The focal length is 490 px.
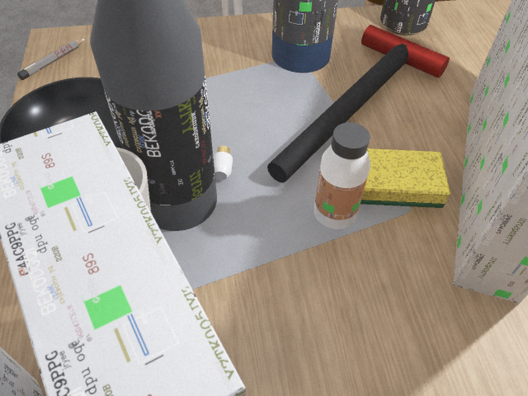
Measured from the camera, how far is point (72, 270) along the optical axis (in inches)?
7.95

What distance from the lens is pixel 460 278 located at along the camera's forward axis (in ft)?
1.376

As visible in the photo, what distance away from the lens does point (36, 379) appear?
0.376 metres

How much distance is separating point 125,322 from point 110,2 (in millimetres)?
206

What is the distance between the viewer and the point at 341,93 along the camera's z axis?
0.590 meters

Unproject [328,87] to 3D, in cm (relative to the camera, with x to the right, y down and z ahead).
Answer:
(7.9, -13.6, 59.7)

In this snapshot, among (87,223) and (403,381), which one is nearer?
(87,223)

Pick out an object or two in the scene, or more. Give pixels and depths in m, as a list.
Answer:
- hammer (357, 96): 0.550 m
- sponge (406, 179): 0.475 m

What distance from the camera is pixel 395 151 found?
0.498 metres

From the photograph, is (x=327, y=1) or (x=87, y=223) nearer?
(x=87, y=223)

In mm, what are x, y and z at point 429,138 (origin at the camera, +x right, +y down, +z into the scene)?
(184, -67, 545)

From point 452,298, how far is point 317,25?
1.094 feet

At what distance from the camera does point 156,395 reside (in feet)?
0.563

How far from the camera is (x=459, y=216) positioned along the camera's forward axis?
474 mm

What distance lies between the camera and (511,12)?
480 mm

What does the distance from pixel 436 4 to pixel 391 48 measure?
16.5 cm

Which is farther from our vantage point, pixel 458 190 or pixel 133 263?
pixel 458 190

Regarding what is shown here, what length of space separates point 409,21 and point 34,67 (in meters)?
0.482
